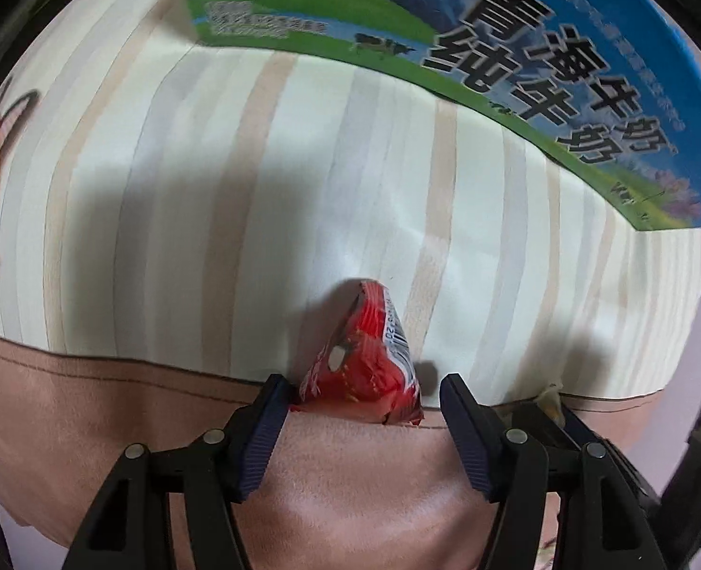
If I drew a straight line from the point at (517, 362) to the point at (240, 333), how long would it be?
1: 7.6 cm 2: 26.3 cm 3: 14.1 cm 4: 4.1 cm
3
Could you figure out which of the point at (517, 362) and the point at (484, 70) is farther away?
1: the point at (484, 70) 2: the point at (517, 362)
2
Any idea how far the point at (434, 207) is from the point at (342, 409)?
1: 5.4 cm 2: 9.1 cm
2
